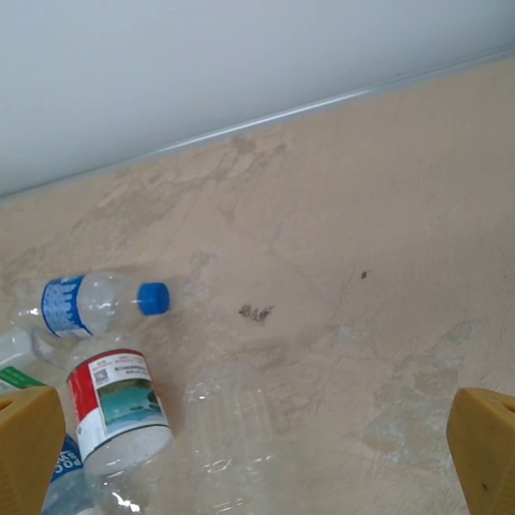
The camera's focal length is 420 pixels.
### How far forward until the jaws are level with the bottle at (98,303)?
Approx. 10 inches.

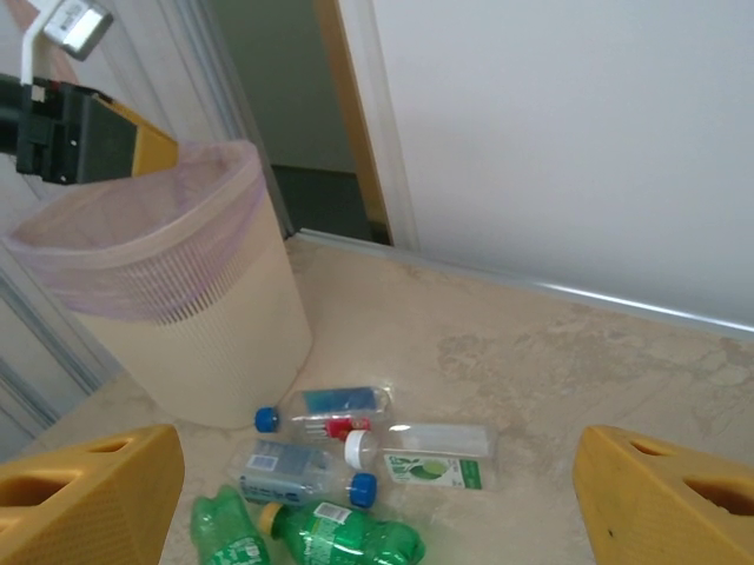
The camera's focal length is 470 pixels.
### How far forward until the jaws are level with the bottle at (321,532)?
Approx. 8 inches.

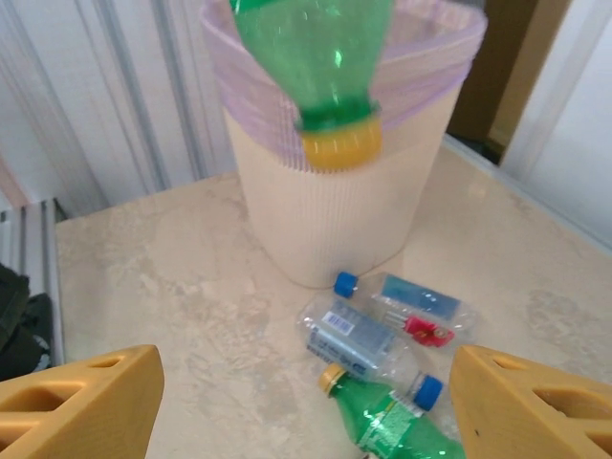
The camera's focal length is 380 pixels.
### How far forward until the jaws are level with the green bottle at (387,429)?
Approx. 6 inches.

